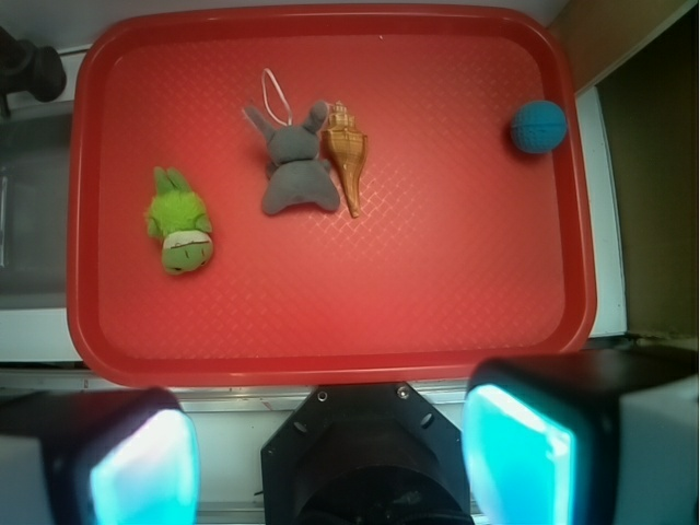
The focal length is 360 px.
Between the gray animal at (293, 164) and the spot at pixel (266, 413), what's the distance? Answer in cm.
18.9 centimetres

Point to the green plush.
(179, 224)

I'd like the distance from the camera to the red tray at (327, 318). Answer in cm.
28.1 centimetres

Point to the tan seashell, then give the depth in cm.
(347, 160), 26.9 centimetres

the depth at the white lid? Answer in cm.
can't see any white lid

